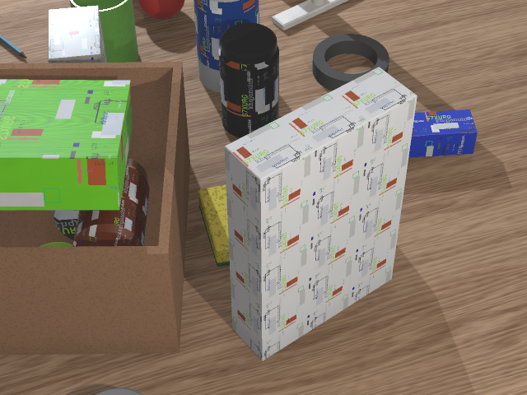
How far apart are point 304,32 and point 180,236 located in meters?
0.494

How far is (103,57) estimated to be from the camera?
1275 millimetres

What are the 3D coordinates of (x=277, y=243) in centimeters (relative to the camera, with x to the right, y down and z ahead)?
(1.4, 4.5, 97.9)

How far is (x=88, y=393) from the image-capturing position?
3.531 ft

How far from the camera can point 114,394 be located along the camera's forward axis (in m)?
1.035

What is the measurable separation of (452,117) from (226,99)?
0.979ft

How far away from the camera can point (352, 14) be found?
5.064 ft

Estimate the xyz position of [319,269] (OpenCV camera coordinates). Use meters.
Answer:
(0.060, 0.076, 1.061)

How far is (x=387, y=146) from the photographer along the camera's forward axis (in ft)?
3.274

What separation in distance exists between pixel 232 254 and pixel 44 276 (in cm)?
19.2

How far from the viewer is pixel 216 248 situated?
117.6 centimetres

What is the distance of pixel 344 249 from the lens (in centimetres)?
106.9

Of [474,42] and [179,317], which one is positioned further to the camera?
[474,42]

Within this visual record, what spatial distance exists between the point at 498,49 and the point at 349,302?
53.5cm

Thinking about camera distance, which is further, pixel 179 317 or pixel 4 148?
pixel 179 317

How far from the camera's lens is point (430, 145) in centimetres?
131.0

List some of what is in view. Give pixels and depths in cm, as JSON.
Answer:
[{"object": "box", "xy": [316, 209], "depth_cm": 98.6}]

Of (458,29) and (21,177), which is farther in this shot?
(458,29)
